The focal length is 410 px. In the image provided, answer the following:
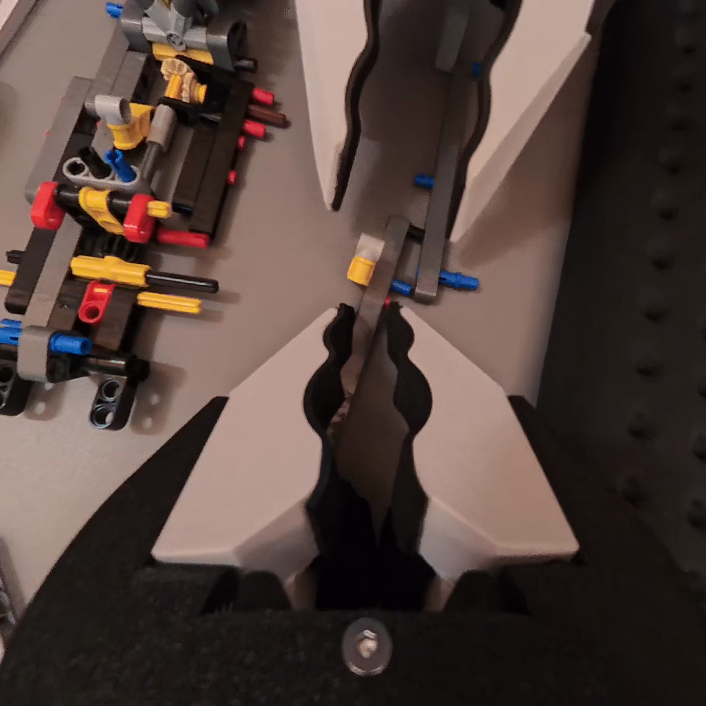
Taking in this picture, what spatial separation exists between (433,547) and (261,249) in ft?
0.407

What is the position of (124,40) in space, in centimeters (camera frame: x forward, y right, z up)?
(16.7, -8.8, 12.0)

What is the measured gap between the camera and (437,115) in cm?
18.2

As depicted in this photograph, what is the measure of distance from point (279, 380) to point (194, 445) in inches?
1.01

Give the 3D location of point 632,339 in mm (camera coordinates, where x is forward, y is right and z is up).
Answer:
(139, 97, 4)

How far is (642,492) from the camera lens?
0.409ft

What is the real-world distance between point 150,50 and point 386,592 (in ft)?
0.712

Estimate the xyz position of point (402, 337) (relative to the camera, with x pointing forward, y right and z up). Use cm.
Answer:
(12.2, 1.5, 0.4)

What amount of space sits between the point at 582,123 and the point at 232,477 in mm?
213

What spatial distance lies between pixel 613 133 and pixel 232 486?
0.647ft

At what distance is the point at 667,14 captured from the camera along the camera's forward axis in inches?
7.15

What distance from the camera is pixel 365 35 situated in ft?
0.373

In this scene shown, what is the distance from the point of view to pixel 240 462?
3.15 inches

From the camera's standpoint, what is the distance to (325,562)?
0.130 m

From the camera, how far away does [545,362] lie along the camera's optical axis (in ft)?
0.495

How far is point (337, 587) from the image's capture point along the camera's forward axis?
0.128 meters

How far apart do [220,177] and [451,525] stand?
0.476ft

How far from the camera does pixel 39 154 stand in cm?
15.3
